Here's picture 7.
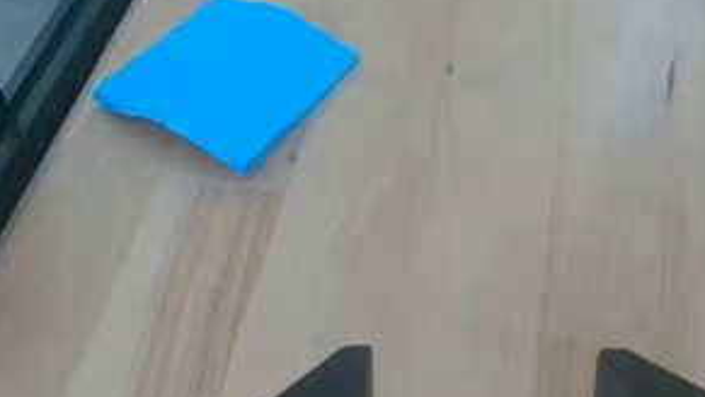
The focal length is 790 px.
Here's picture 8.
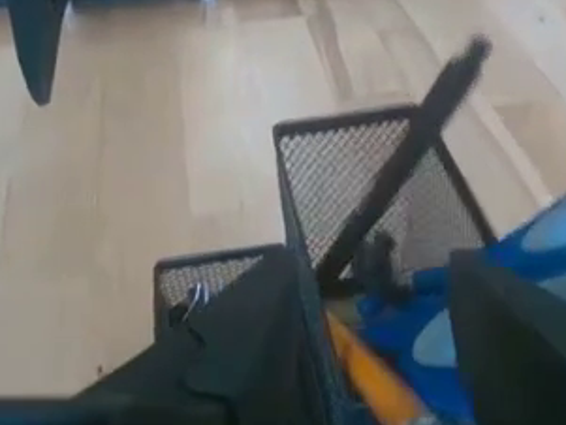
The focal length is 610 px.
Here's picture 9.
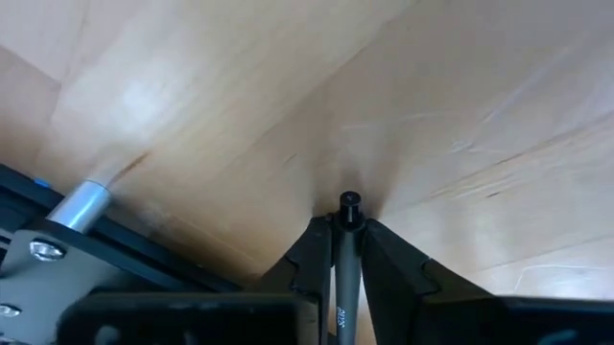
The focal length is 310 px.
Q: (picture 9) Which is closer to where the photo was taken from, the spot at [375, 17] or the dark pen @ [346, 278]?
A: The spot at [375, 17] is nearer the lens.
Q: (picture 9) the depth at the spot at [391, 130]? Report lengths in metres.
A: Approximately 0.08 metres.
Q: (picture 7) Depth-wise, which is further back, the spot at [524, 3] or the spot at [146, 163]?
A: The farther one is the spot at [524, 3].
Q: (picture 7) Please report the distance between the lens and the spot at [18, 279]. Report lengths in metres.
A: I'd estimate 0.27 metres.
